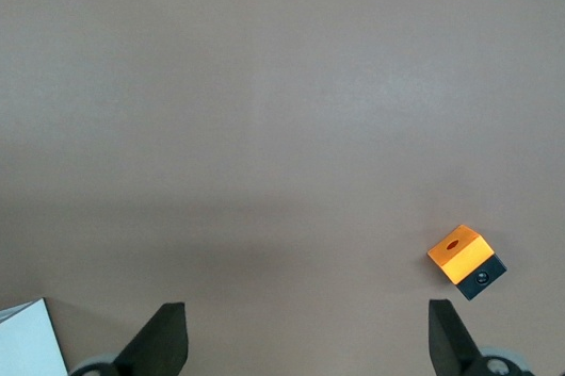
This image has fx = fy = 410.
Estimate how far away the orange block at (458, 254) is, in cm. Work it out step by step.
Physical size ≈ 7.3 cm
Edge pixels: (441, 269), (481, 235)
Size in the image = √((481 - 441)² + (269 - 235)²) = 52 px
Distance from the camera = focal length × physical size / size in the image = 410 × 7.3 / 52 = 57.6 cm
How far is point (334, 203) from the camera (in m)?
0.629
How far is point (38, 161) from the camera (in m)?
0.603
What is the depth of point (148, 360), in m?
0.119
